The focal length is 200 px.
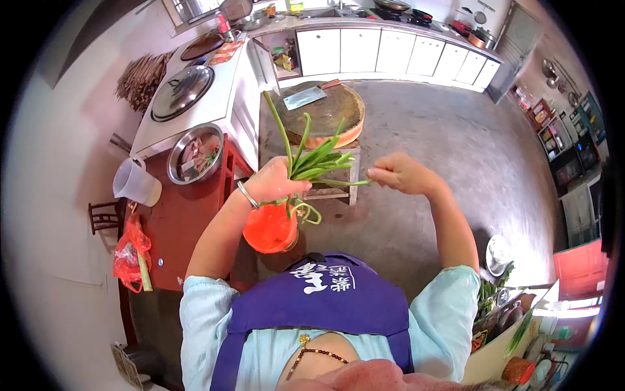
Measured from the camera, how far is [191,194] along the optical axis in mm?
863

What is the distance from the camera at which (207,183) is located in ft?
2.891

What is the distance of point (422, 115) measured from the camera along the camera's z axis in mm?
1706

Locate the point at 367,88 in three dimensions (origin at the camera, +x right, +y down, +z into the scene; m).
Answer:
(0.631, -1.278, 1.830)

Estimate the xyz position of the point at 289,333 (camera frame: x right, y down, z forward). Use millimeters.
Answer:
(-25, 157, 214)

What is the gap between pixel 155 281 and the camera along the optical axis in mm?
809

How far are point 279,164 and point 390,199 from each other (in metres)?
1.344

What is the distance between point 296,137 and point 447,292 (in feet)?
2.535

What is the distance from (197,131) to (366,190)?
116.3 cm

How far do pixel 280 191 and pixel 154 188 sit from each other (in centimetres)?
95.2

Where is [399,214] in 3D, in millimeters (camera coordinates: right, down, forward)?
(720, 63, 1485)

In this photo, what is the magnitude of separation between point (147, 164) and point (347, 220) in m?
1.452

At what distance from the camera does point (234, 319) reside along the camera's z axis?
23.4cm

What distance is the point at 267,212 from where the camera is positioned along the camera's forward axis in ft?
3.850

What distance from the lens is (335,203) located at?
58.14 inches

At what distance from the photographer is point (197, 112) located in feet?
2.837

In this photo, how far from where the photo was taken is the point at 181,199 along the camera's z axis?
86.0cm
